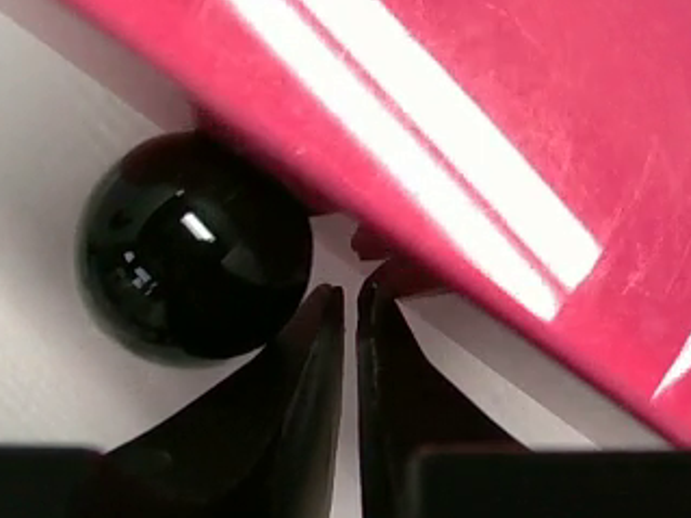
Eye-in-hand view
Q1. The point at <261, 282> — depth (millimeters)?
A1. Approximately 116mm

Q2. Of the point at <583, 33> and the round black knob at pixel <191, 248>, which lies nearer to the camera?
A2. The round black knob at pixel <191, 248>

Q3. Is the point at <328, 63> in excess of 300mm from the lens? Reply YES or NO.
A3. NO

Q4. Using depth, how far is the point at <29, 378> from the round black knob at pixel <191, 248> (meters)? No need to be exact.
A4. Approximately 0.15m

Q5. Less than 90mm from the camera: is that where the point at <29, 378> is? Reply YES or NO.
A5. NO

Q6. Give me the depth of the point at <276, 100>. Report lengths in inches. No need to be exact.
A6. Approximately 5in

